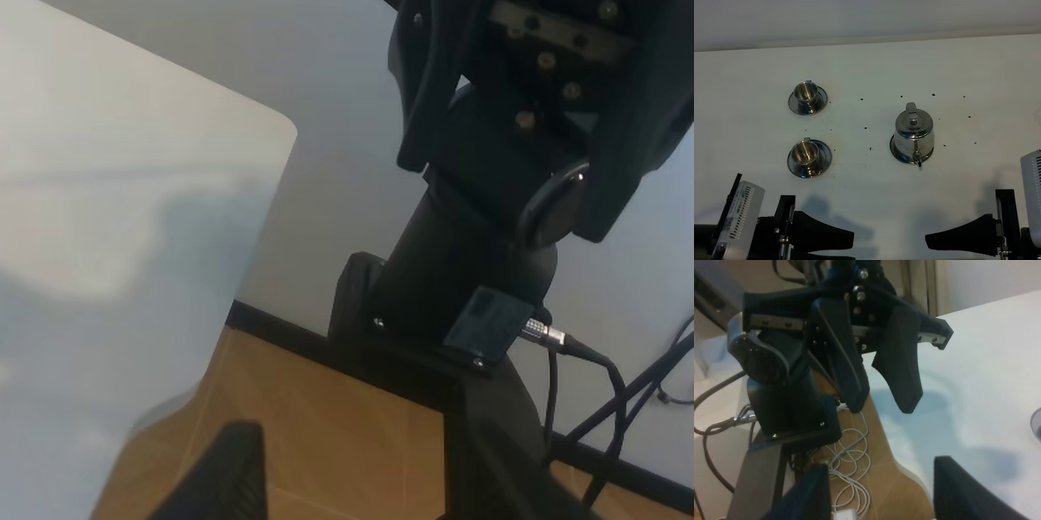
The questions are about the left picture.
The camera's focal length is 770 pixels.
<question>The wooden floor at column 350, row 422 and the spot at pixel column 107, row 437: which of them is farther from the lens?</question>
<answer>The wooden floor at column 350, row 422.</answer>
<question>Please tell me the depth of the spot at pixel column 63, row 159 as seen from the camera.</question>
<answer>51.1 cm.</answer>
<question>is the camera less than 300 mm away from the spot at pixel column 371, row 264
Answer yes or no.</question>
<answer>No.</answer>
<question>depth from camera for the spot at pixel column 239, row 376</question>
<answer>149.1 cm.</answer>
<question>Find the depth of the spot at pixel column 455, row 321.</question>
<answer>44.1 cm.</answer>
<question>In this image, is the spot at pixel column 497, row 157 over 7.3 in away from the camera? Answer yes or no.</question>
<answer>Yes.</answer>
